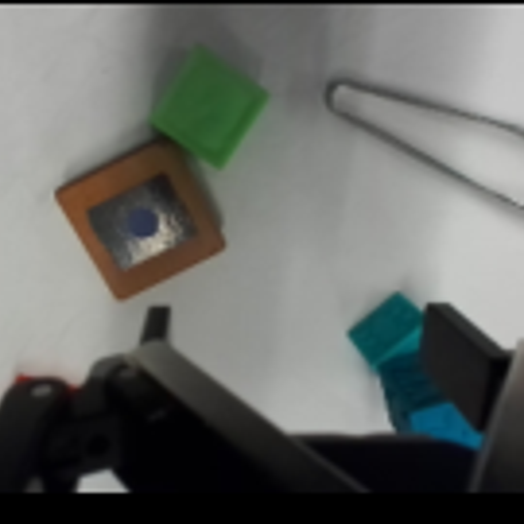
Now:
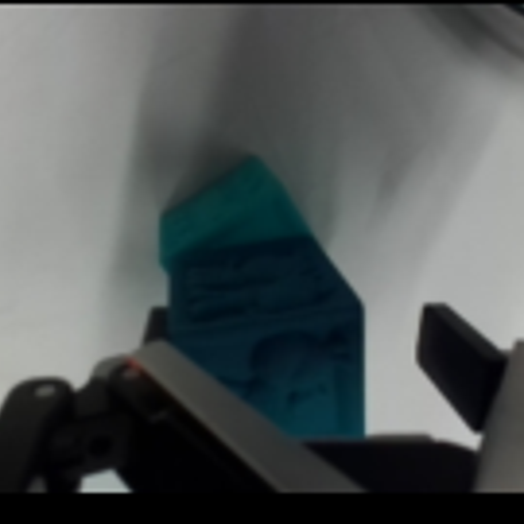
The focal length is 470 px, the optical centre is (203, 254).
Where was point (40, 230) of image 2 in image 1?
[279, 350]
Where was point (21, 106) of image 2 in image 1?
[269, 288]
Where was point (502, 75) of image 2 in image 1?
out of view
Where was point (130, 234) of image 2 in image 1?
[328, 344]
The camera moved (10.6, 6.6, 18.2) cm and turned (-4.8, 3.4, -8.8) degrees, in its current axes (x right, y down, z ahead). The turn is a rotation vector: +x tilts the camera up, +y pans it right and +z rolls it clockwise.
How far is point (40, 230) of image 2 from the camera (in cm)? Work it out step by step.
Match in image 1: (279, 350)
Lens distortion: small
With the camera's turn undone = (279, 350) rotated by (4.8, -3.4, 8.8) degrees = (238, 317)
Shift in x = 238 - 40 = 198 px
Pixels from centre = 238 - 203 = 35 px
Depth = (focal length * move right - pixels from centre * move ahead) / shift = (470 * 10.6 - 35 * 18.2) / 198 = (4982 - 637) / 198 = 4345 / 198 = 21.9 cm
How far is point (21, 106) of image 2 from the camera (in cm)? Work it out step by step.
Match in image 1: (269, 288)
Lens distortion: small
With the camera's turn undone = (269, 288) rotated by (4.8, -3.4, 8.8) degrees = (238, 256)
Shift in x = 238 - 21 = 217 px
Pixels from centre = 238 - 203 = 35 px
Depth = (focal length * move right - pixels from centre * move ahead) / shift = (470 * 10.6 - 35 * 18.2) / 217 = (4982 - 637) / 217 = 4345 / 217 = 20.0 cm
